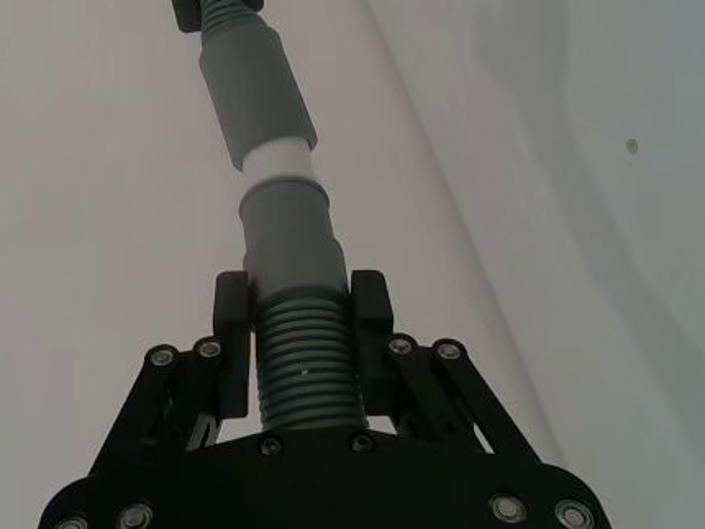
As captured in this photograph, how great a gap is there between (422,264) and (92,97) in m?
0.27

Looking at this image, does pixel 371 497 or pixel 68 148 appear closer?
pixel 371 497

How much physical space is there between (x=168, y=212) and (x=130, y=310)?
0.238 feet

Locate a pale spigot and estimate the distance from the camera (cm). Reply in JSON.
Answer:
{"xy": [279, 164], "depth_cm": 17.7}

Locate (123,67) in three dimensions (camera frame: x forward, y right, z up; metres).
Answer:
(0.468, -0.174, 0.150)

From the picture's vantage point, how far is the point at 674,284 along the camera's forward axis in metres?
0.22

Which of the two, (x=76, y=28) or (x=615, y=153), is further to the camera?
(x=76, y=28)

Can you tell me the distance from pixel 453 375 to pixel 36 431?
351 millimetres

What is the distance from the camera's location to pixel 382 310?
157 mm

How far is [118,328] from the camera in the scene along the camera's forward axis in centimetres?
42.6

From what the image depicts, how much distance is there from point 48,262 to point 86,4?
21.2cm

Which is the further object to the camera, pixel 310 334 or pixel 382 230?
pixel 382 230

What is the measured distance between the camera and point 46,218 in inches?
16.77

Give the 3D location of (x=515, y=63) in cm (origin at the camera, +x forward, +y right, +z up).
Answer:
(27.1, 6.7, 8.4)

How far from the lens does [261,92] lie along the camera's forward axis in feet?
0.60

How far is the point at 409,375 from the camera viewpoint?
14.5 centimetres

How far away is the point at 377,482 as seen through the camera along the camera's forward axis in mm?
111

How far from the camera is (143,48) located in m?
0.48
